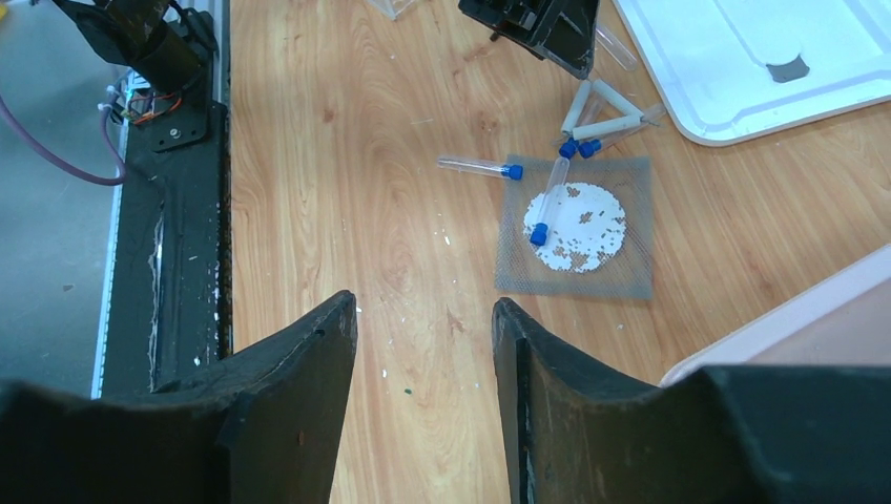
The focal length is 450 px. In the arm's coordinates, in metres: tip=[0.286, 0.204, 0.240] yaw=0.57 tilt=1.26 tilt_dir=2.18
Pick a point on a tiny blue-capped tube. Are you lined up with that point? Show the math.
Tiny blue-capped tube: at (480, 167)
Where the gripper would land if lowered vertically: (477, 376)
Error right in the picture: about 0.011 m
Error up in the picture: about 0.181 m
Picture right, in the arm's axes = (cos(yaw), sin(yaw)) = (cos(0.57), sin(0.57)) = (0.842, 0.540)
Picture up, in the arm's axes = (-sin(yaw), cos(yaw)) = (-0.540, 0.842)
Move = error right * picture right + error up * picture up = 0.011 * (0.842, 0.540) + 0.181 * (-0.540, 0.842) = (-0.088, 0.158) m
Target = tip + move = (0.286, 0.204) + (-0.088, 0.158) = (0.198, 0.362) m
Length of the move = sqrt((-0.088)^2 + 0.158^2) = 0.181 m
Lined up (within 0.02 m)? 0.181 >= 0.02, so no
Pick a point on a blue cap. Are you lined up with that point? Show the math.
Blue cap: at (539, 233)
Where the gripper would land if lowered vertically: (477, 376)
Error right in the picture: about 0.057 m
Error up in the picture: about 0.113 m
Picture right, in the arm's axes = (cos(yaw), sin(yaw)) = (cos(0.57), sin(0.57)) = (0.842, 0.540)
Picture up, in the arm's axes = (-sin(yaw), cos(yaw)) = (-0.540, 0.842)
Move = error right * picture right + error up * picture up = 0.057 * (0.842, 0.540) + 0.113 * (-0.540, 0.842) = (-0.013, 0.126) m
Target = tip + move = (0.286, 0.204) + (-0.013, 0.126) = (0.273, 0.330) m
Length of the move = sqrt((-0.013)^2 + 0.126^2) = 0.127 m
Lined up (within 0.02 m)? 0.127 >= 0.02, so no
